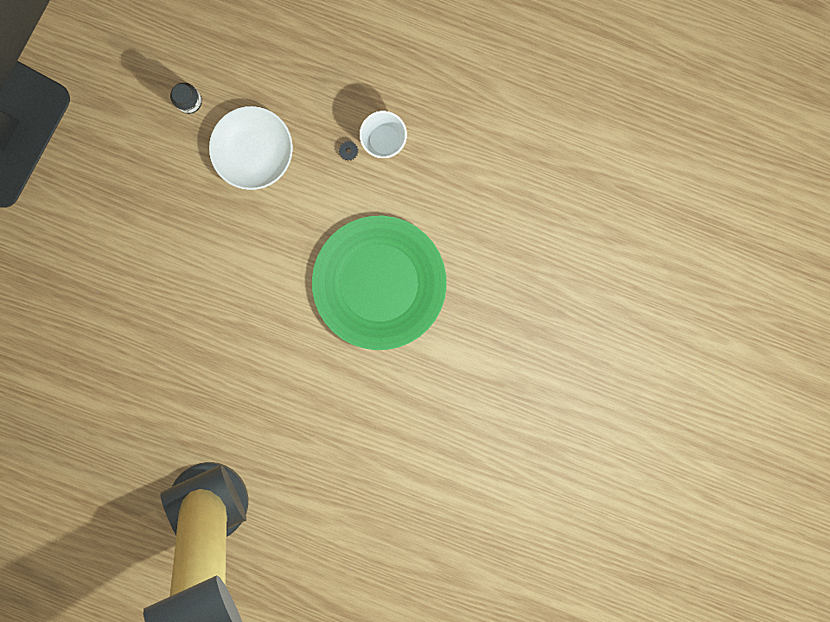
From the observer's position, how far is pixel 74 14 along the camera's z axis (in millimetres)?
3402

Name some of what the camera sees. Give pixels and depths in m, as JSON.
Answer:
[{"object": "plate", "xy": [379, 282], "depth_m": 3.395}, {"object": "bowl", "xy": [251, 148], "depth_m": 3.397}]

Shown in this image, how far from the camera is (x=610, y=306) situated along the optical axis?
3.398 metres

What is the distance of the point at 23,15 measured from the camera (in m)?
3.180

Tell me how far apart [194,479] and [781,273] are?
3.229ft

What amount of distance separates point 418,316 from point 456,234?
0.144 meters

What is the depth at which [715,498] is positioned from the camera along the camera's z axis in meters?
3.397

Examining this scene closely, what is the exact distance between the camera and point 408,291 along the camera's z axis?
3.395 meters

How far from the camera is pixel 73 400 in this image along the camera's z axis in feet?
11.153

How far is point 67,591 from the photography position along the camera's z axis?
3.398 m

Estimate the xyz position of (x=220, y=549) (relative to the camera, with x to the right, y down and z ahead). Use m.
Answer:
(-0.273, 0.335, 3.003)

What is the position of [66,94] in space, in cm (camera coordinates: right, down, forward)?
(-55.5, -34.5, 339.1)

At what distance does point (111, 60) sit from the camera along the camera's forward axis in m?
3.402

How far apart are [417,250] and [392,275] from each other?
5.6cm

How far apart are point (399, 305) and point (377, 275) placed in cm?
6.0
